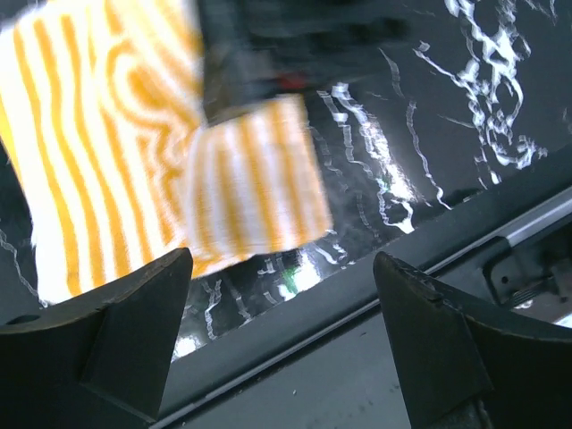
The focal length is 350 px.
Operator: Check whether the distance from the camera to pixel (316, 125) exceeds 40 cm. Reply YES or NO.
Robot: NO.
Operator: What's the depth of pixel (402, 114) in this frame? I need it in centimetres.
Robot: 26.4 cm.
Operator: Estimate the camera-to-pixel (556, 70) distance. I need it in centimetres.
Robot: 28.3 cm.
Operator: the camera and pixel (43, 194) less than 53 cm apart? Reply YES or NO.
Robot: YES.
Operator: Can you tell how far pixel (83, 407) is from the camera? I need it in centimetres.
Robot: 7.3 cm.
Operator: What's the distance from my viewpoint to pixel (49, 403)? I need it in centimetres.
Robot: 6.5 cm.
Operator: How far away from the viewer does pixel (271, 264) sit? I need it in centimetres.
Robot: 25.4 cm.
